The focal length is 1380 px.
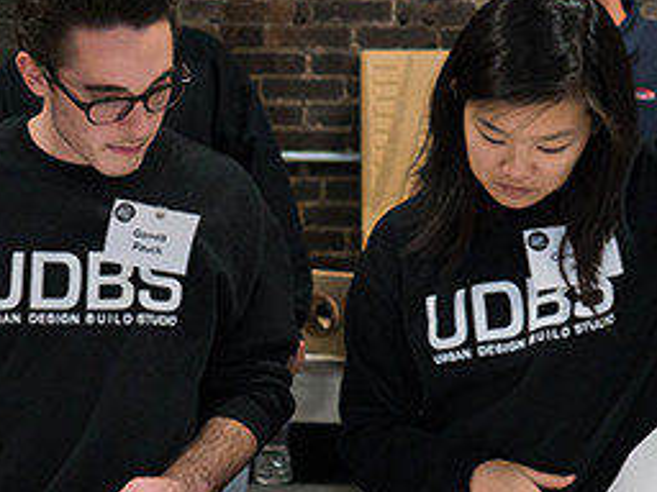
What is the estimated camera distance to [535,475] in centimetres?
153

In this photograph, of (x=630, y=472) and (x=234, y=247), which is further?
(x=234, y=247)

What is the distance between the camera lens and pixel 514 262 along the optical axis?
1606mm

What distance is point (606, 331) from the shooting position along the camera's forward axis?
63.2 inches

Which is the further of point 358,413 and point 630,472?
point 358,413

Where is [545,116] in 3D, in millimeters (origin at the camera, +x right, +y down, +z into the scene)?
(229, -139, 1526)

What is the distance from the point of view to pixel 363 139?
3.73 metres

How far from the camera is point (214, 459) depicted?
158 centimetres

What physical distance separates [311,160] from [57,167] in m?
2.19

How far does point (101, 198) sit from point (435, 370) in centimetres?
43

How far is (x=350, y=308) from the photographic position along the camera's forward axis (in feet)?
5.59

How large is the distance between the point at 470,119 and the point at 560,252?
18 cm

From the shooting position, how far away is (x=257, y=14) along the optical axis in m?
3.75

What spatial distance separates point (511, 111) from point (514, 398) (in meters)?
0.33

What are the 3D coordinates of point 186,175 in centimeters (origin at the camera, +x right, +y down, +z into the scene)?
(-17, -8, 164)

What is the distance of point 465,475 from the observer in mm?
1586

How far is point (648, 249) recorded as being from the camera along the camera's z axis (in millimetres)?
1630

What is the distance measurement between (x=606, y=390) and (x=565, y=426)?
0.06 metres

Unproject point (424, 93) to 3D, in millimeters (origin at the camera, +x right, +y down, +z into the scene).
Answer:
(244, -400, 3680)

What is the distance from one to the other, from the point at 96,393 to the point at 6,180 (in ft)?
0.89
